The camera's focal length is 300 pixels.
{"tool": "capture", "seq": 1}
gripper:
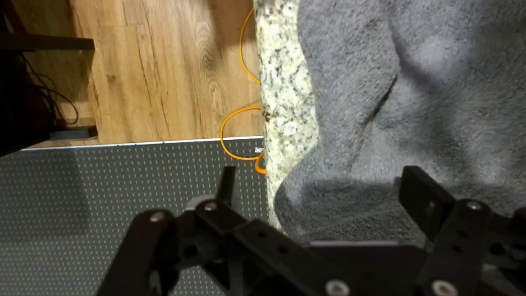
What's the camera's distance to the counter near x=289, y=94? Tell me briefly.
The counter near x=289, y=94 sits about 25.6 cm away.
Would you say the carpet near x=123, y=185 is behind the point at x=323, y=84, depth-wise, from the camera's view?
yes
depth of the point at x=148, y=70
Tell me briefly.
It's 114.0 cm away.
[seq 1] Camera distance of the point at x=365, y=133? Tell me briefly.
20.8 cm from the camera.
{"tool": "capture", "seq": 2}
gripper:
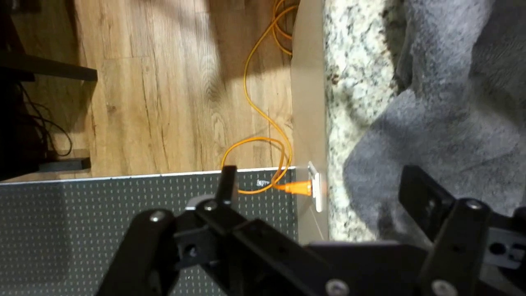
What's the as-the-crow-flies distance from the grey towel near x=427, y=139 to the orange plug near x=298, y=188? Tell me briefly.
That's roughly 36.3 cm.
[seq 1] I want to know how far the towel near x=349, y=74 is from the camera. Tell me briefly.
Close to 17.2 cm.
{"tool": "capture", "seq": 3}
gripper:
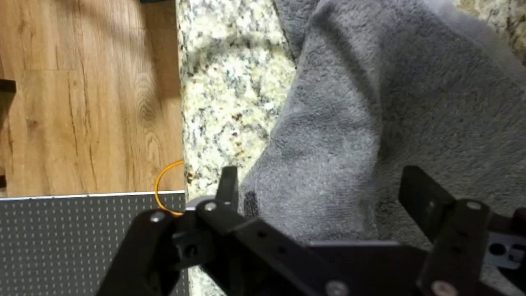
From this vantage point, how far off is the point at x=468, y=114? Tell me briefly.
Around 21.3 cm.
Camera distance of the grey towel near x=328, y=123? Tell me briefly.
It's about 21.4 cm away.
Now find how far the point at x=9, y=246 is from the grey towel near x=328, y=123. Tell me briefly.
Straight line: 136.7 cm.
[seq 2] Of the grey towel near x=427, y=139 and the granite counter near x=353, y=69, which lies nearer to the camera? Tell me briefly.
The grey towel is in front.
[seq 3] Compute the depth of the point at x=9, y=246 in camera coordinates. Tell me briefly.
109.8 cm, roughly.
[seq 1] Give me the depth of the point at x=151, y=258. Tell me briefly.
Its depth is about 8.8 cm.
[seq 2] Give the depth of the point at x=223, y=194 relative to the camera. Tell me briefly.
Roughly 12.7 cm.
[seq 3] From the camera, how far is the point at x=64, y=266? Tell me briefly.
The camera is 112.8 cm from the point at x=64, y=266.
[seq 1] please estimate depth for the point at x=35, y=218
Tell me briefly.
It's roughly 139.2 cm from the lens.
